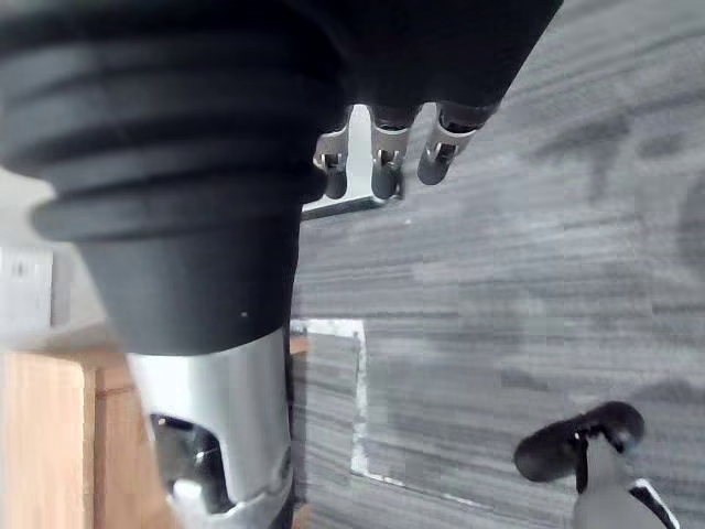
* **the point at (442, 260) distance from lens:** 0.64 m
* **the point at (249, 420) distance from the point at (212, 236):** 0.04 m
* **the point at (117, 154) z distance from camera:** 0.05 m
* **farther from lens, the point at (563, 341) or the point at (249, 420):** the point at (563, 341)
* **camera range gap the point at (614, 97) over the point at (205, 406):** 0.44 m
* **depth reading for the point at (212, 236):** 0.06 m
